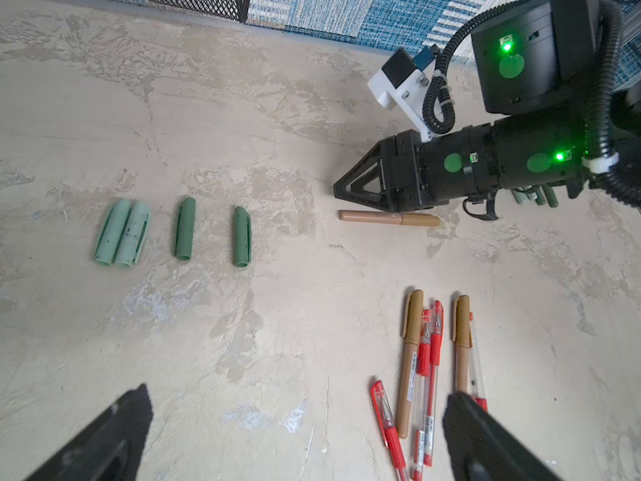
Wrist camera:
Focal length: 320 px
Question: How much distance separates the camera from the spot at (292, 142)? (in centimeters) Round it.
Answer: The camera is separated from the spot at (292, 142) by 39 cm.

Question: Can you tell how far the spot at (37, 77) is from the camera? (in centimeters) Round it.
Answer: From where the picture was taken, the spot at (37, 77) is about 30 cm away.

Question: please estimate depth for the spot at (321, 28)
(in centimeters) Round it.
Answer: The estimated depth of the spot at (321, 28) from the camera is 52 cm.

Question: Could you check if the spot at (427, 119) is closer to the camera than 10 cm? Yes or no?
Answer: no

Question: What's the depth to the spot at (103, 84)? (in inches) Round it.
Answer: The distance from the camera to the spot at (103, 84) is 13 in.

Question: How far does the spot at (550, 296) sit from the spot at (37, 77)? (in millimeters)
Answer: The vector from the spot at (37, 77) to the spot at (550, 296) has a length of 661 mm.

